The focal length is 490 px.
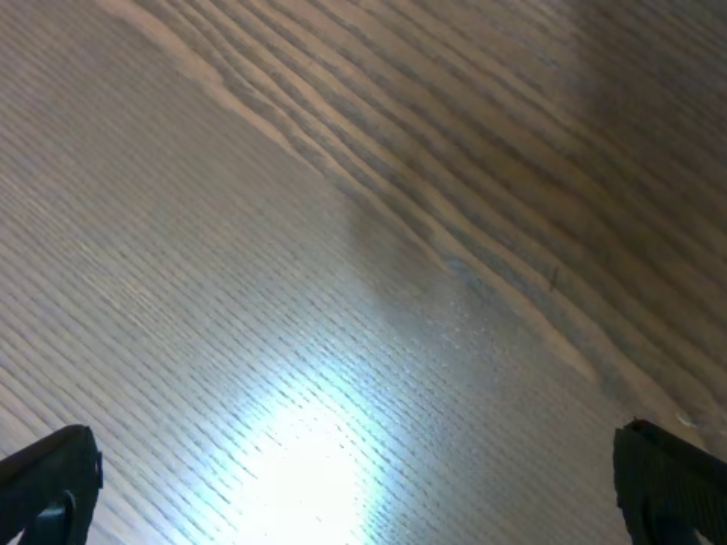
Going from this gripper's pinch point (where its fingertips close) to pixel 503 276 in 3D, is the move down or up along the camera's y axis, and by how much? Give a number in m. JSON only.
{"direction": "up", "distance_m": 0.032}

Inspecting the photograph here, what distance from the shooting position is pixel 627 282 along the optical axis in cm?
19.4

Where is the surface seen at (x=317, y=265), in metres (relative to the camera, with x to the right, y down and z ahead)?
(-0.019, -0.003, 0.210)

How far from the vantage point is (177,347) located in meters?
0.219

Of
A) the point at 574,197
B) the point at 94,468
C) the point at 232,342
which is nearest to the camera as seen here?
the point at 94,468

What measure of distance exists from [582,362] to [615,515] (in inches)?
4.81

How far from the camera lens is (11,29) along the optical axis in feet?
0.746

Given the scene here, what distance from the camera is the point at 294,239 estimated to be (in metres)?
0.211

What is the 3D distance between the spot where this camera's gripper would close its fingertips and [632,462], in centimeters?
4.6

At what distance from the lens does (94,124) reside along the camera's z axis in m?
0.223

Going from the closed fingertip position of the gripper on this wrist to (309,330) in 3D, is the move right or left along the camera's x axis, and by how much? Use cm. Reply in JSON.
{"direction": "left", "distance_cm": 2.4}

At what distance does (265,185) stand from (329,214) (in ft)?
0.100

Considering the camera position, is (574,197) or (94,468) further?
(574,197)

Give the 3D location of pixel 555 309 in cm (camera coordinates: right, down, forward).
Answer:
(7.8, 1.5, 19.8)

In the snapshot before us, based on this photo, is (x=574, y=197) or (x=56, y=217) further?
(x=56, y=217)

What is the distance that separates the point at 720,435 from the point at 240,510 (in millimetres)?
202

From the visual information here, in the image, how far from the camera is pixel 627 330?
0.636 feet

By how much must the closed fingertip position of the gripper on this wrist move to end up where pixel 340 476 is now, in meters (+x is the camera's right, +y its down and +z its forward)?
(-0.011, 0.054, 0.116)

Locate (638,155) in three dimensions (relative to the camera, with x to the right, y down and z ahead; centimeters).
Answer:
(11.0, -4.7, 19.2)

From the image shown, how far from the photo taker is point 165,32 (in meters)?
0.217

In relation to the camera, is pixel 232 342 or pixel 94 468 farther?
pixel 232 342

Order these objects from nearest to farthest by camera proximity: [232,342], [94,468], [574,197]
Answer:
[94,468]
[574,197]
[232,342]

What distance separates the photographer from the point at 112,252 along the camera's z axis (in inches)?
8.76

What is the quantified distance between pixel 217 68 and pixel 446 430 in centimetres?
18.3

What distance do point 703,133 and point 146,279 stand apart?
0.240 m

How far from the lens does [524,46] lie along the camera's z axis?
0.647 ft

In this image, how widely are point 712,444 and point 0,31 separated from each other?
14.04 inches
